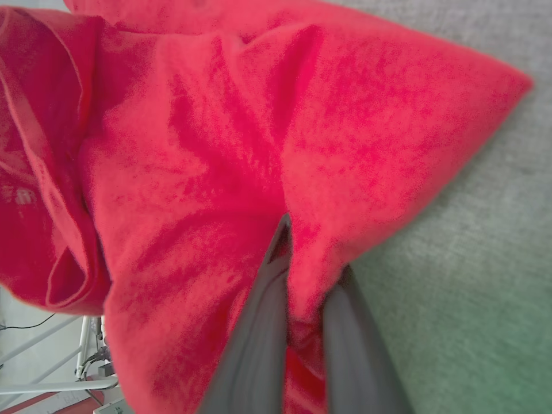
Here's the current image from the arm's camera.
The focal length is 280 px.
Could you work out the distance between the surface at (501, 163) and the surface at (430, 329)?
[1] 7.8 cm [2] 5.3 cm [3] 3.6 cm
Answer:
[2] 5.3 cm
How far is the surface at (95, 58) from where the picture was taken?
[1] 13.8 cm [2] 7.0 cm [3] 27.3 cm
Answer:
[1] 13.8 cm
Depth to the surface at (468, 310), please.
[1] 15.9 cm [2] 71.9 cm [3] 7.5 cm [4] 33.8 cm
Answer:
[3] 7.5 cm
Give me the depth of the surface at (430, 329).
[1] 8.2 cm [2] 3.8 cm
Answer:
[1] 8.2 cm
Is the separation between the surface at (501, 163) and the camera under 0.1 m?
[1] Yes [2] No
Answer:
[1] Yes
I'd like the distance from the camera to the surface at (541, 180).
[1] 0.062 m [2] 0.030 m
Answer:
[1] 0.062 m
